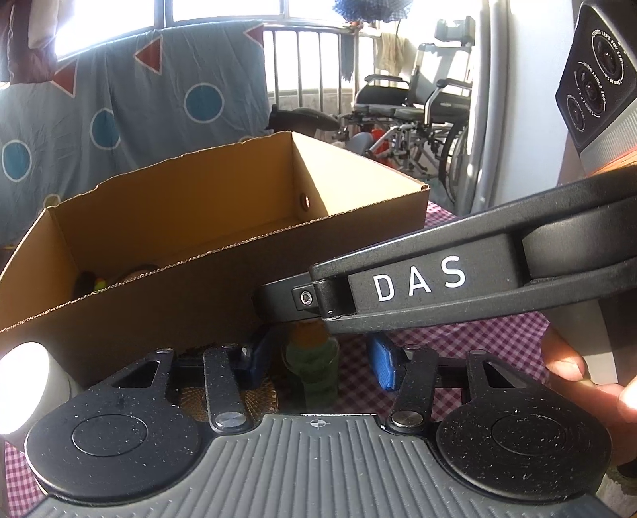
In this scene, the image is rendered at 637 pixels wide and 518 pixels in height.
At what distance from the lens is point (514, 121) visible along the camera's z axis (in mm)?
801

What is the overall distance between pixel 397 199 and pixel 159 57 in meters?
1.434

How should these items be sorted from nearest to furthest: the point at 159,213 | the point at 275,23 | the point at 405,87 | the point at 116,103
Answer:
1. the point at 159,213
2. the point at 116,103
3. the point at 275,23
4. the point at 405,87

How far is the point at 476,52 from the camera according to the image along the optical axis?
768 millimetres

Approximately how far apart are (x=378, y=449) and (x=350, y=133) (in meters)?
1.613

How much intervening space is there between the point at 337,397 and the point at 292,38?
5.588 feet

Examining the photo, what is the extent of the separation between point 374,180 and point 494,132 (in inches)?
38.02

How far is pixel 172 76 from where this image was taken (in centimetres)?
105.8

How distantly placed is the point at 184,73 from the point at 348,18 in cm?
86.7

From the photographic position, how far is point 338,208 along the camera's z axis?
274mm

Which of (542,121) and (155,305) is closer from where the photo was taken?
(155,305)

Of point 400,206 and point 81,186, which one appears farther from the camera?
point 81,186

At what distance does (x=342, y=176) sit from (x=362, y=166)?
0.101 ft

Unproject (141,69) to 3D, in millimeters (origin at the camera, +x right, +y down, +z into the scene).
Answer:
(-803, -870, 955)

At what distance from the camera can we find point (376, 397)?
173 millimetres

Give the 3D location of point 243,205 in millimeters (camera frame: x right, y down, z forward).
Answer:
(-86, -65, 328)

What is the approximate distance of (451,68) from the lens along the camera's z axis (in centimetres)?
117.1

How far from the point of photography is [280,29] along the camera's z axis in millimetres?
1211

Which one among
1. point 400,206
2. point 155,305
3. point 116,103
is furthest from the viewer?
point 116,103

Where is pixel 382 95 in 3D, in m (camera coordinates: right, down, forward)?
(0.323, -0.862, 1.354)

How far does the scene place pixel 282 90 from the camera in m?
1.425

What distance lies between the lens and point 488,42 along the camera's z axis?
27.76 inches

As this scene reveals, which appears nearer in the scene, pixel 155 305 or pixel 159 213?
pixel 155 305
